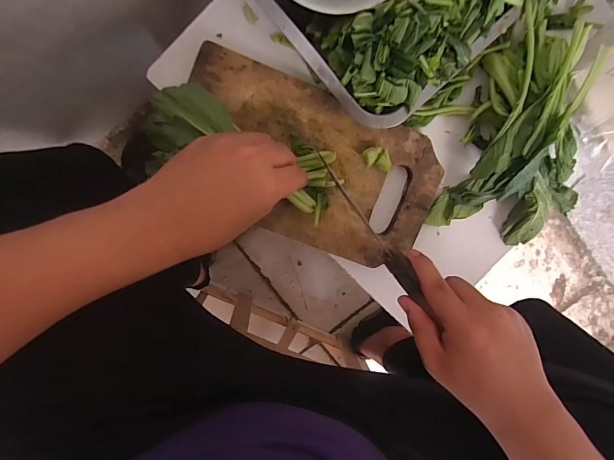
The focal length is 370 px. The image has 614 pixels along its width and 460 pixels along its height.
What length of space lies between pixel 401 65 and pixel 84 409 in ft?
1.554

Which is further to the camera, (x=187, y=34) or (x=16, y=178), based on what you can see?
(x=16, y=178)

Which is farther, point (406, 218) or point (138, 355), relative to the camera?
point (138, 355)

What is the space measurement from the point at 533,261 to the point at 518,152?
548 mm

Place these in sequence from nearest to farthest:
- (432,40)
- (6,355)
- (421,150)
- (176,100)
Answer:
(6,355) → (432,40) → (176,100) → (421,150)

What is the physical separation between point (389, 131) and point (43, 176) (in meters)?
0.495

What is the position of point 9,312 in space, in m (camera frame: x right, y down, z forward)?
(-0.189, 0.053, 0.237)

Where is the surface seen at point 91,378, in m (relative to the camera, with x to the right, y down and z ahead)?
(-0.239, 0.164, 0.412)

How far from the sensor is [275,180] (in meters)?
0.291

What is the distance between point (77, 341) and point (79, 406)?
0.068m

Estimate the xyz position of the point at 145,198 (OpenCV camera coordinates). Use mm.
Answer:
(-118, -23, 272)

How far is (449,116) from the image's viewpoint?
0.412 meters

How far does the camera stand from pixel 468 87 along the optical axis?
41.0cm

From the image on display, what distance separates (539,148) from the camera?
0.360m

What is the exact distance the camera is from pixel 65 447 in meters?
0.378

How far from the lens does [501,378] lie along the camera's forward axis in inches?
11.66

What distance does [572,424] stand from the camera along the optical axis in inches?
12.38

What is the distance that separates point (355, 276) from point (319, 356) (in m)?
0.438

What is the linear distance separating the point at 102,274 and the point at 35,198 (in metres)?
0.382

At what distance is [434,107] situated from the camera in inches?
15.65

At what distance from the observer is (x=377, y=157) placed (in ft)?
1.272

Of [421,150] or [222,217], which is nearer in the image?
[222,217]

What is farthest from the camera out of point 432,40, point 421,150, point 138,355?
point 138,355
